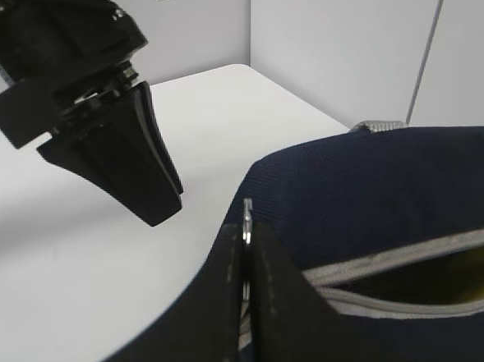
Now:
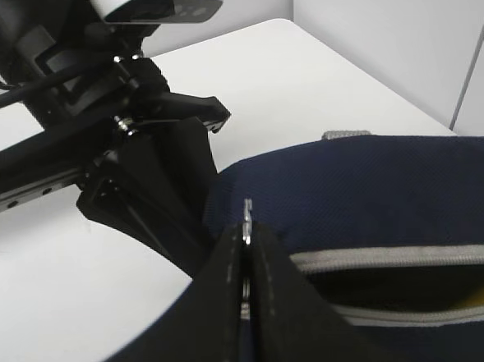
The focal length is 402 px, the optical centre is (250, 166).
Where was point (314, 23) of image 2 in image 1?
[270, 68]
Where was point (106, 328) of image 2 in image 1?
[79, 351]
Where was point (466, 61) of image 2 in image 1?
[407, 96]
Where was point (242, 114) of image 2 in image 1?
[209, 145]
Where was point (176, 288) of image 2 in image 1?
[152, 307]
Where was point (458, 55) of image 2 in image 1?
[400, 91]
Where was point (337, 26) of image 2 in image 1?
[291, 71]
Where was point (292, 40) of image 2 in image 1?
[250, 82]
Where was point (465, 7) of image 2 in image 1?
[404, 50]
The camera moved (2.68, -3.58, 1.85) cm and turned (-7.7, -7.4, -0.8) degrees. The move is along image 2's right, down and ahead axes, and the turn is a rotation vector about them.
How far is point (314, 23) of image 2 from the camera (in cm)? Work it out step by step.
Match in image 1: (270, 68)
Lens distortion: small
Corrected for the turn = (270, 68) rotated by (7.7, 7.4, 0.8) degrees = (327, 7)
Disparity in y = 7 - 23 = -16 px
Pixels from centre = 7 - 166 = -159 px
Depth = (focal length × move down - pixels from centre × move ahead) / disparity = (402 × (-3.58) - (-159) × 1.85) / (-16) = (-1439.16 - (-294.15)) / (-16) = -1145.01 / (-16) = 71.6 cm
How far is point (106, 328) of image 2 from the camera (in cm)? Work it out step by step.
Match in image 1: (79, 351)
Lens distortion: small
Corrected for the turn = (79, 351) rotated by (7.7, 7.4, 0.8) degrees = (142, 281)
Disparity in y = 281 - 328 = -47 px
Pixels from centre = 281 - 166 = 115 px
Depth = (focal length × move down - pixels from centre × move ahead) / disparity = (402 × (-3.58) - 115 × 1.85) / (-47) = (-1439.16 - 212.75) / (-47) = -1651.91 / (-47) = 35.1 cm
